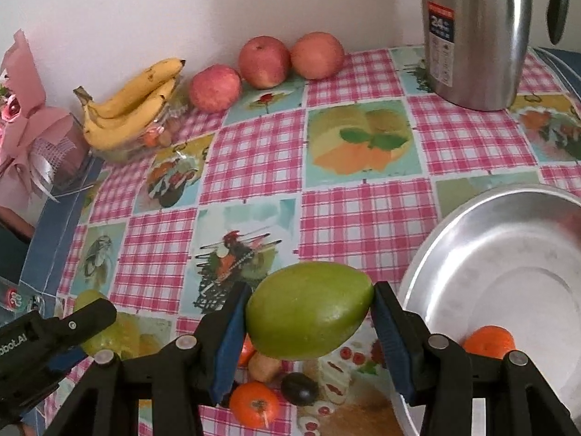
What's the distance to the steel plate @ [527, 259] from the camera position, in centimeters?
Roughly 18.2 cm

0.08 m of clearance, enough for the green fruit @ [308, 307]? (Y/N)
Y

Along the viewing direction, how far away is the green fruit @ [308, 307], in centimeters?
Roughly 9.7 cm

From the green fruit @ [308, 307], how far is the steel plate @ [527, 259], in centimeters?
Roughly 20.0 cm

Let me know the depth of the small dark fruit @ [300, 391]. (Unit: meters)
Roughly 0.170 m

